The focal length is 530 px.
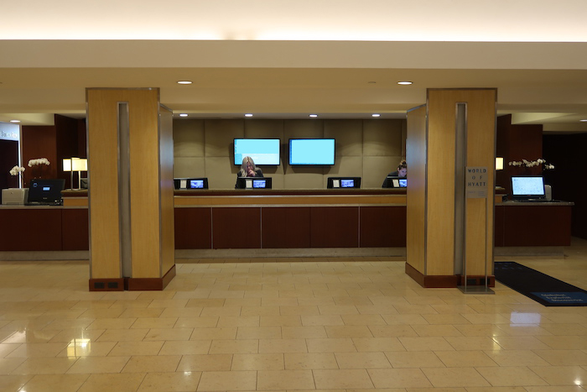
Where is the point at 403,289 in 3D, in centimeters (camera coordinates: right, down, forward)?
(149, 126, 712)

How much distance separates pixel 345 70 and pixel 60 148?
997cm

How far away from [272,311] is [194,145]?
859cm

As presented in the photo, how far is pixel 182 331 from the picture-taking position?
535cm

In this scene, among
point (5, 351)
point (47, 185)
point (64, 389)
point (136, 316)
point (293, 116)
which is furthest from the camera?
point (293, 116)

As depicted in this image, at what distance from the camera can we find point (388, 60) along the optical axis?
17.6 feet

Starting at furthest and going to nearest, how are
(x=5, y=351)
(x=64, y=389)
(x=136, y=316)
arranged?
(x=136, y=316)
(x=5, y=351)
(x=64, y=389)

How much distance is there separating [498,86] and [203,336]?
189 inches

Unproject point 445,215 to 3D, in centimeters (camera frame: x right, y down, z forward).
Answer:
(204, 26, 706)

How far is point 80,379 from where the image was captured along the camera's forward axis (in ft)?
13.7

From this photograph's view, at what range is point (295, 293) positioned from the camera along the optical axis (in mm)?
6926

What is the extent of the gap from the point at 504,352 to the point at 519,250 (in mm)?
5430

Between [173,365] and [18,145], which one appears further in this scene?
[18,145]

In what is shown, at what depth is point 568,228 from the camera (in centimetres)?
964

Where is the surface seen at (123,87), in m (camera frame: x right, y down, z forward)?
(-2.18, -1.39, 6.75)

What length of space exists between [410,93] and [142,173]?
12.2ft

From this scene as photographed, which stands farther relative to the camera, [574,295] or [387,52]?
[574,295]

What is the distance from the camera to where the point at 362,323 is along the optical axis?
5.61 meters

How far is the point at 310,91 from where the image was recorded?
24.4 feet

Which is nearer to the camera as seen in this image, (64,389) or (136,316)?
(64,389)

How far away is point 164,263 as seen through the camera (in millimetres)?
7230

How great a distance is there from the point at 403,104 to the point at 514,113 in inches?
220

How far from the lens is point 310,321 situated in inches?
223
